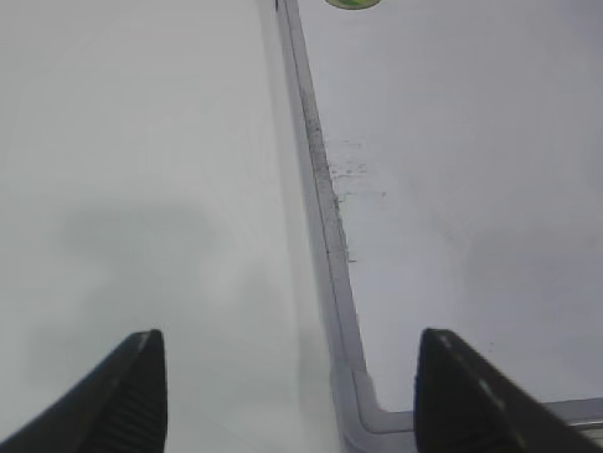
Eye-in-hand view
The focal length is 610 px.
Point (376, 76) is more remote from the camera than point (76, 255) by 93 mm.
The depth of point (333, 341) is 331 mm.
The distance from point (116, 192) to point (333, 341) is 182 mm.
